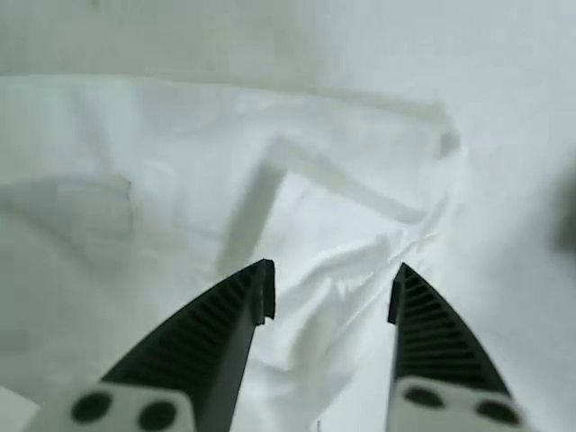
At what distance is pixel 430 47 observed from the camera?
0.499ft

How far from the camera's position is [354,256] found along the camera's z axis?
0.186 meters

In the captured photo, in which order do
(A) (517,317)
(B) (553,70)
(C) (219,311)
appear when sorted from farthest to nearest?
(A) (517,317) → (B) (553,70) → (C) (219,311)

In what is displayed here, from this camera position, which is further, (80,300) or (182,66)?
(80,300)

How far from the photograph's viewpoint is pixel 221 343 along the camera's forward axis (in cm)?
9.6

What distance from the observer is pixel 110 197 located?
178 mm

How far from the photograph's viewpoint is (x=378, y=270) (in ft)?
0.618

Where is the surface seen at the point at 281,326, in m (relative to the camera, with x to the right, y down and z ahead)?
(-0.007, 0.055, 0.202)

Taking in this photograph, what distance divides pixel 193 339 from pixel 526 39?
154 mm

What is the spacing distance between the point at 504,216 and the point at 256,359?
13.7 cm

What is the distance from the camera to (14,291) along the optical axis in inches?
7.79

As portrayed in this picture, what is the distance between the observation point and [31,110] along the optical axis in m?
0.165

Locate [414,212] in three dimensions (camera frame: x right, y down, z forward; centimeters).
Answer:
(5.2, -0.2, 17.7)

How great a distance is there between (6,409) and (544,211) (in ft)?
0.983

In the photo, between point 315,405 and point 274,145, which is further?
point 315,405

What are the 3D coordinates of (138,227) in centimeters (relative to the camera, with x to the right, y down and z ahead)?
(-7.1, 0.5, 18.3)

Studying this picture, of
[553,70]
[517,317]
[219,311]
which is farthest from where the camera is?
[517,317]

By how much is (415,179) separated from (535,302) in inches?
3.47

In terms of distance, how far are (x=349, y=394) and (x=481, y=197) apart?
0.124 metres

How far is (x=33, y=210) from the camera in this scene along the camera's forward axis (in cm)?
18.1

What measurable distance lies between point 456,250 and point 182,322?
130 mm

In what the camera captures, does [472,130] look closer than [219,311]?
No

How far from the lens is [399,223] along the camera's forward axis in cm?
17.9
